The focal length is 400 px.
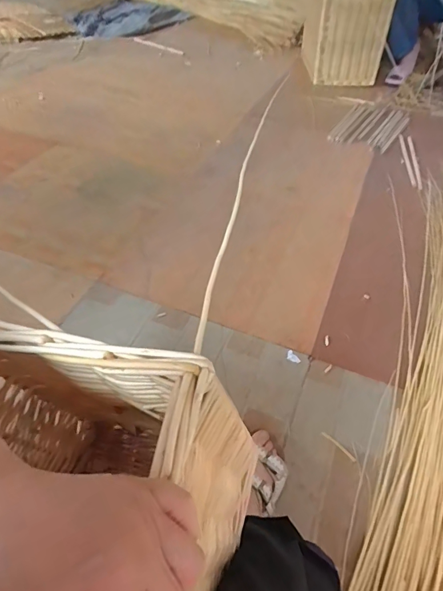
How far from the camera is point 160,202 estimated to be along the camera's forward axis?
1301 millimetres

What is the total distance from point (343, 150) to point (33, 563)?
1614 millimetres

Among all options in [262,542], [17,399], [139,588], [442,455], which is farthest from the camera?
[442,455]

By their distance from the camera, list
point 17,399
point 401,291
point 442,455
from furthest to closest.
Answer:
point 401,291
point 442,455
point 17,399

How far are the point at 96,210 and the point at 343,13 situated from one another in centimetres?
134.7

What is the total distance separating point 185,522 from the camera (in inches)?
8.17

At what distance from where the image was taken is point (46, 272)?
1139 mm

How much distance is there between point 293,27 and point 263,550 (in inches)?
98.27

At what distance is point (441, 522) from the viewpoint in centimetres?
67.2

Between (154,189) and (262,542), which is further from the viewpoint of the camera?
(154,189)

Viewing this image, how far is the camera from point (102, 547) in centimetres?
16.9

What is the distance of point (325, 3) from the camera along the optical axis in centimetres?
164.6

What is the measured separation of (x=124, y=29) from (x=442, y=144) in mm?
1896

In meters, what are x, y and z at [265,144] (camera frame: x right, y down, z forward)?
(0.169, -0.574, 1.532)

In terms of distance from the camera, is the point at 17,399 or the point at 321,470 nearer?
the point at 17,399

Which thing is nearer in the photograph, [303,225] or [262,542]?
[262,542]

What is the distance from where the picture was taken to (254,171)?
1475 mm

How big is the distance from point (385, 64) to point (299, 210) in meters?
1.05

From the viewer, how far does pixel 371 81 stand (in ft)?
6.22

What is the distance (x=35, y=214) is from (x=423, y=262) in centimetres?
112.1

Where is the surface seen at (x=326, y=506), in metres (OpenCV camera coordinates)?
(0.188, 0.378, 0.721)

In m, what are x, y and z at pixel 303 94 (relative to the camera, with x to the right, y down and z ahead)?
(0.383, -0.934, 1.864)

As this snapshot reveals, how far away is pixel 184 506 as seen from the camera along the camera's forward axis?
0.21m
